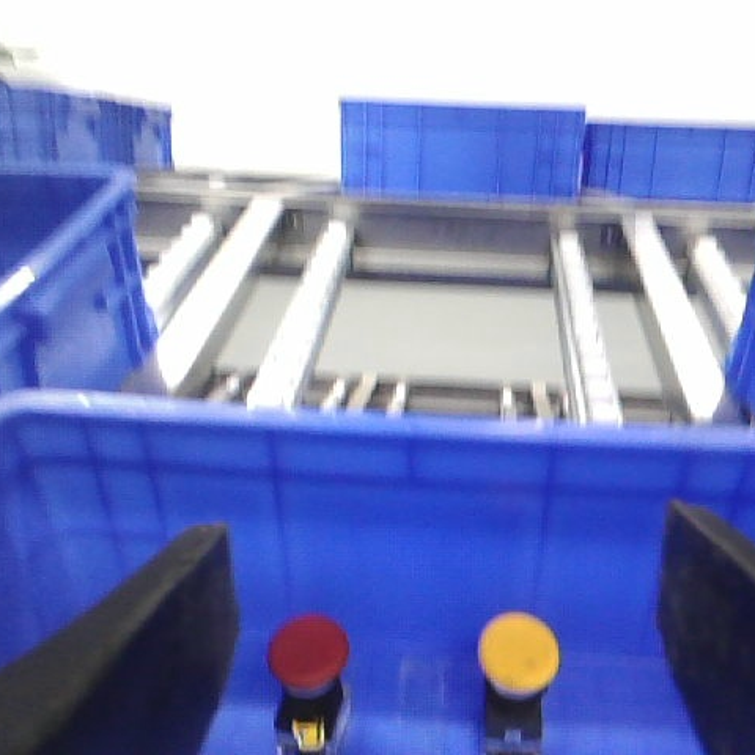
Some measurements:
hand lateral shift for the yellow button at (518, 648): Right 3.8 cm
